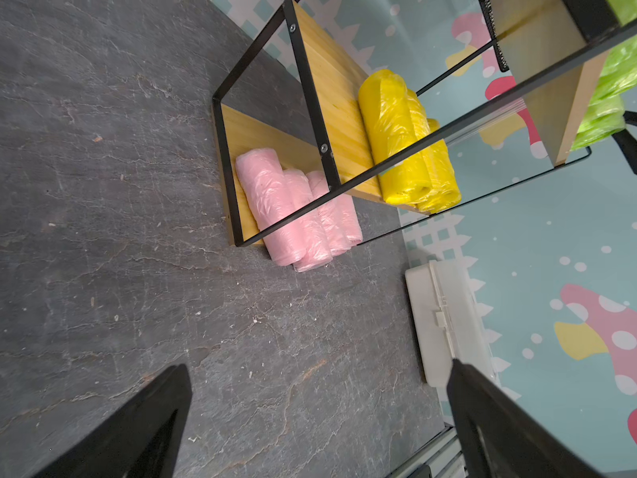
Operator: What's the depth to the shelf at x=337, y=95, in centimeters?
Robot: 27.7 centimeters.
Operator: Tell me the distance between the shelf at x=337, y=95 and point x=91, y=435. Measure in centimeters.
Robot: 29.1 centimeters.
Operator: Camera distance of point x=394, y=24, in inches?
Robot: 21.5 inches.
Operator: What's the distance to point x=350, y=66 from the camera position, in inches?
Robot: 13.3 inches.
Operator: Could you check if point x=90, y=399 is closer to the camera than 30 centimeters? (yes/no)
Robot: Yes.
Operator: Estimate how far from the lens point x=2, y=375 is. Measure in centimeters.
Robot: 17.2 centimeters.
